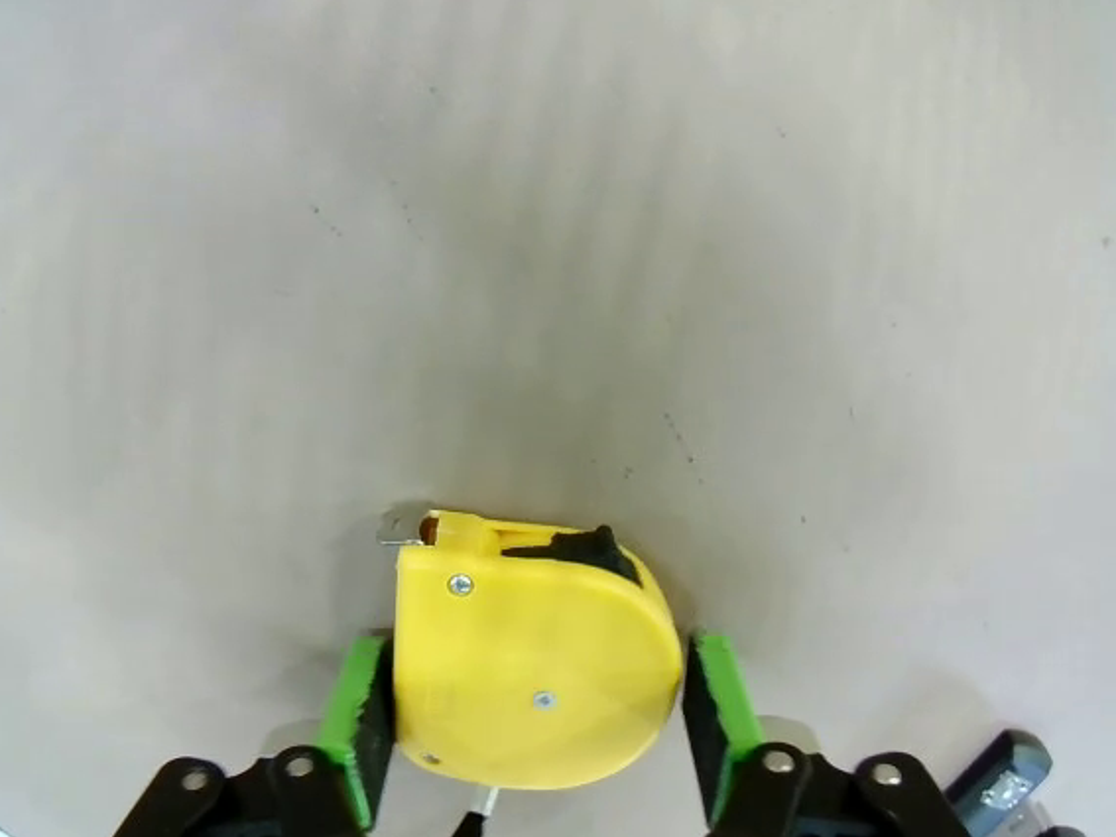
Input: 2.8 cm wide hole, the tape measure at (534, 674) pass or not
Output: no
